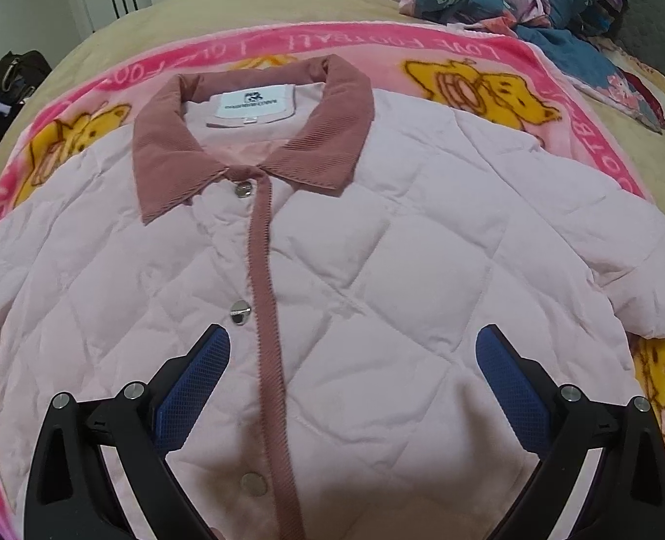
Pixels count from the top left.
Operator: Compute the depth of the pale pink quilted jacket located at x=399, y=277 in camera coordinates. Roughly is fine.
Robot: 175 millimetres.
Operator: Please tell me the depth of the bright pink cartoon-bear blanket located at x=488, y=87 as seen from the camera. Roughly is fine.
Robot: 312 millimetres.
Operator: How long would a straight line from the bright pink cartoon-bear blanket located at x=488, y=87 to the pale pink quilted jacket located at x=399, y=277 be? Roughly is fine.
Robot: 332 millimetres.
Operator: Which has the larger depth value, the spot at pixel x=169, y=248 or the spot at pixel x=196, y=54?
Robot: The spot at pixel x=196, y=54.
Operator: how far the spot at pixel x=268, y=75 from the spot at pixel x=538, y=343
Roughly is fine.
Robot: 349 millimetres.
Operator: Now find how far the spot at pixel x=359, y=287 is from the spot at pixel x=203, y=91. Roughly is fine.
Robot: 275 millimetres.
